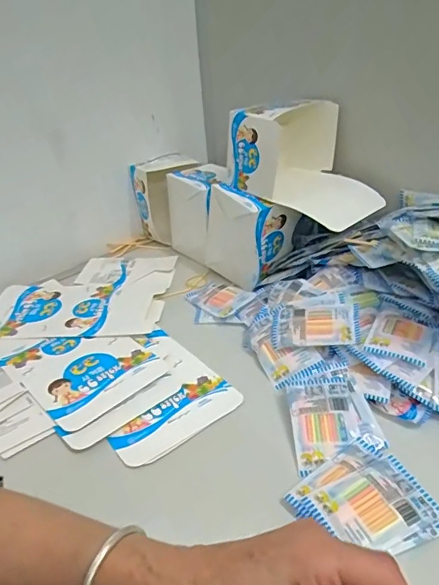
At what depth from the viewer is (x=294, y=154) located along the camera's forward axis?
744mm

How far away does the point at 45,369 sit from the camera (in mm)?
568

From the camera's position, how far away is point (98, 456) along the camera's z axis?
459mm

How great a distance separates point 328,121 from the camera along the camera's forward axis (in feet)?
2.27

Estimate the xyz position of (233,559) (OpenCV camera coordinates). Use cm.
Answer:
(0.8, 14.8, 25.3)

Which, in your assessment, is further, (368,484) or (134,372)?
(134,372)

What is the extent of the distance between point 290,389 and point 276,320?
111 millimetres

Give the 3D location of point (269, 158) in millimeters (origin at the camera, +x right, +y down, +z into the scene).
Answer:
(68, -183, 626)

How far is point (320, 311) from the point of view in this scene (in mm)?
572

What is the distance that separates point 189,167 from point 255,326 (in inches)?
14.01

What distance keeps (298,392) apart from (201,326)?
0.21 meters

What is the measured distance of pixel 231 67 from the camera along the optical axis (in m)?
0.92

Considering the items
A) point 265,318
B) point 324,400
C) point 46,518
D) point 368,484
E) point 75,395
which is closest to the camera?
point 46,518

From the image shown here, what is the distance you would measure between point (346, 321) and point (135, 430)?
275mm

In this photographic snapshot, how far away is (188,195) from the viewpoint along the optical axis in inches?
29.24

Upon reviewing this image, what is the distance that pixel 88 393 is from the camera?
0.53 m

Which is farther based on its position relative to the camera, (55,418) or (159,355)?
(159,355)

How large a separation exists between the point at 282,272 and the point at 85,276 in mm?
338

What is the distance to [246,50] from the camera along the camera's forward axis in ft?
3.03

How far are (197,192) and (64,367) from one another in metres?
0.33

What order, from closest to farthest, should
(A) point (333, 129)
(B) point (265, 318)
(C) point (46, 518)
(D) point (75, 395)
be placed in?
(C) point (46, 518)
(D) point (75, 395)
(B) point (265, 318)
(A) point (333, 129)

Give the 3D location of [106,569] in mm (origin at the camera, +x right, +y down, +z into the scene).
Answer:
(-66, 162, 267)

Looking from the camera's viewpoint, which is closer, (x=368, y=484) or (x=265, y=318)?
(x=368, y=484)
